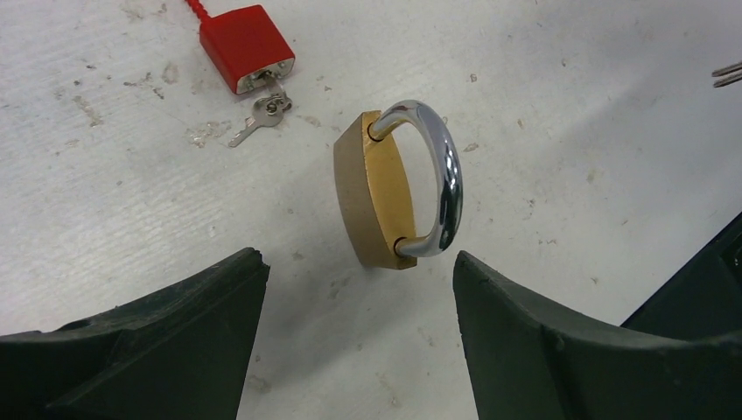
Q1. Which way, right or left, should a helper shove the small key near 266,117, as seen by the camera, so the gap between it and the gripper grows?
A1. left

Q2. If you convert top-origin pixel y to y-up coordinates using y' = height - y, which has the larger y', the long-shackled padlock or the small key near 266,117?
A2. the small key

